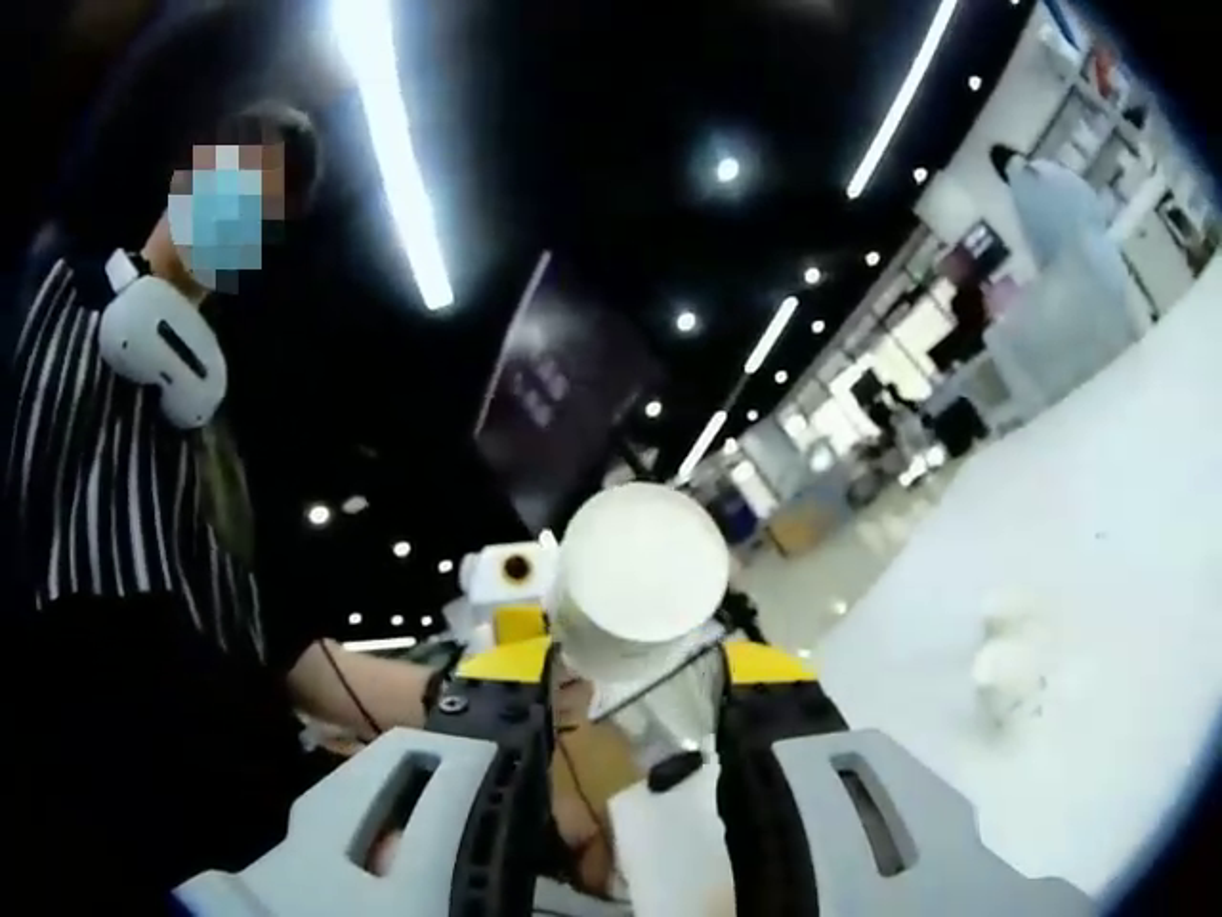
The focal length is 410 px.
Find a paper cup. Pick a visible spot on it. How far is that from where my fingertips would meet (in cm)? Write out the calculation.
Where the fingertips would meet: pixel (665, 631), depth: about 12.8 cm
Paper cup: pixel (642, 574), depth: about 11.9 cm
Ahead = object depth - fingertip depth = 11.9 - 12.8 = -0.9 cm
Right of the fingertips: about -0.8 cm
Down from the fingertips: about -2.3 cm
Total distance = sqrt(ahead^2 + right^2 + down^2) = sqrt((-0.9)^2 + (-0.8)^2 + (-2.3)^2) = 2.6 cm
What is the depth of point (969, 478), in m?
0.76
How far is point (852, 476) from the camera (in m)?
4.82
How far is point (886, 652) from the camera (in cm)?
44.0
